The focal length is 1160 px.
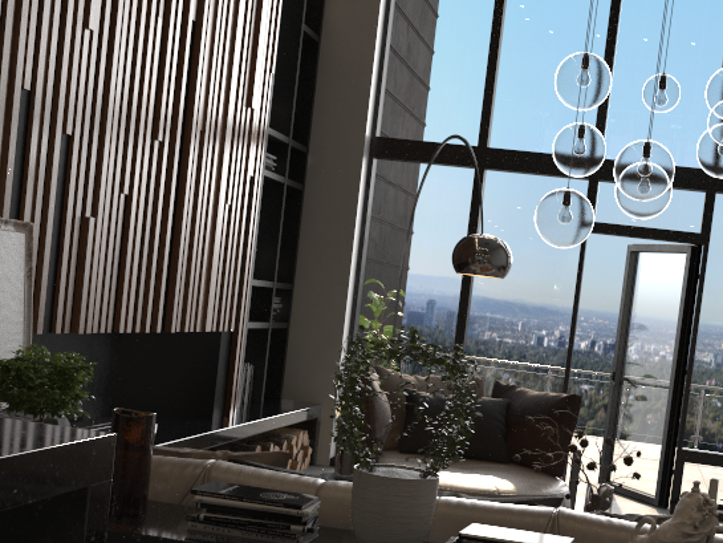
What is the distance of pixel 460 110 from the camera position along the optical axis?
29.3 ft

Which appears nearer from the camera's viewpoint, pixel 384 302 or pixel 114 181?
pixel 114 181

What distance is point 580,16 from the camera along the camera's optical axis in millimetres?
8728

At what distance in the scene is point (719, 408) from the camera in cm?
835

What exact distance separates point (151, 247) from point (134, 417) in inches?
121

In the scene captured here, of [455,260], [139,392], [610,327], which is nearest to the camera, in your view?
[455,260]

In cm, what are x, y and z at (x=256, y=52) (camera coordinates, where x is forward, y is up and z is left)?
(709, 128, 61)

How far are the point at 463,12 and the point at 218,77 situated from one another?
9.75ft

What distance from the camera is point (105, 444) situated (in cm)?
126

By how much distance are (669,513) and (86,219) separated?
493 centimetres

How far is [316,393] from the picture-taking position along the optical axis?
8.80m

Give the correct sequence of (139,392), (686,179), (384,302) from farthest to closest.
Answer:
(384,302) → (686,179) → (139,392)

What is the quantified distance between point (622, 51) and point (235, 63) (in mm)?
3263

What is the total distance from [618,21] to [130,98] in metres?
4.35

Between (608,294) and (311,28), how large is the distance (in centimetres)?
1784

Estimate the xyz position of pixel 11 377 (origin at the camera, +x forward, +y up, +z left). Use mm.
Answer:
(3067, -278, 896)

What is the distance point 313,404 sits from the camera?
8.72 metres

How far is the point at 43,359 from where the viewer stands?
10.3ft

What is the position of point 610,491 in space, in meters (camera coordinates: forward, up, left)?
(4.83, -0.94, -1.06)

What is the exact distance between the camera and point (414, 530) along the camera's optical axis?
9.09 feet

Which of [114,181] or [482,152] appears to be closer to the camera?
[114,181]

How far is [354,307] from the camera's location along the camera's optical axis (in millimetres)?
8934

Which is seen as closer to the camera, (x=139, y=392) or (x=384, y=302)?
(x=139, y=392)
